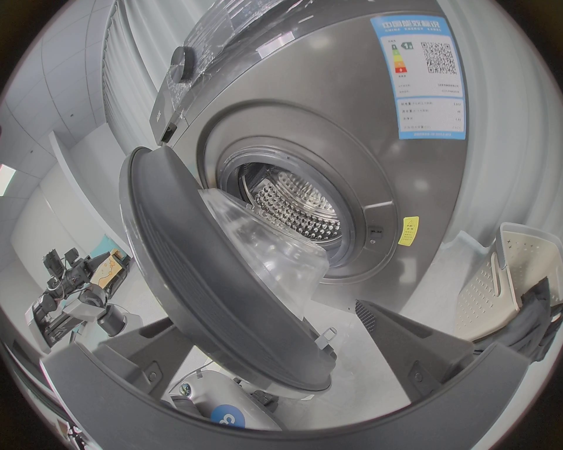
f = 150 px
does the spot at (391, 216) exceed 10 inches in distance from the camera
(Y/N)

N

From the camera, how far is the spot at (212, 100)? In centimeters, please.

~17.0 centimeters

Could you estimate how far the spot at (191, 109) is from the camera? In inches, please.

~7.7 inches

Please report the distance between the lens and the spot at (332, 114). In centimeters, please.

~12.7 centimeters

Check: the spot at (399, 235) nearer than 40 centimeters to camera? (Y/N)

Y

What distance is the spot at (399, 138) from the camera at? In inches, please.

~4.3 inches

